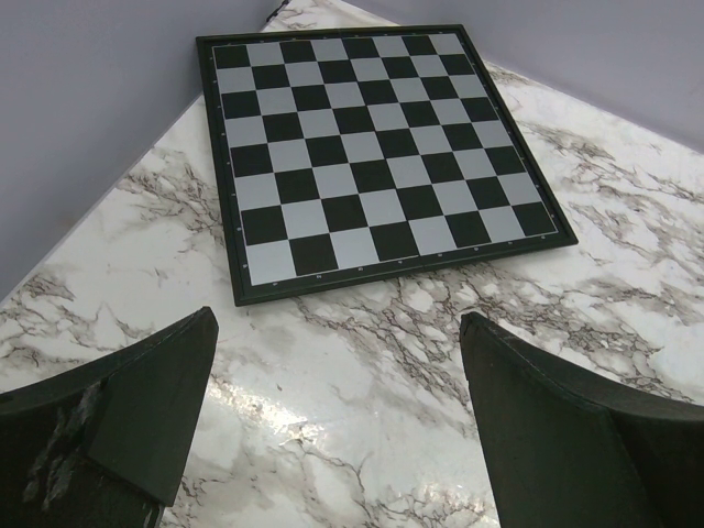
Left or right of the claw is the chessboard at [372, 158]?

right

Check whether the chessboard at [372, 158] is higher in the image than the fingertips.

yes

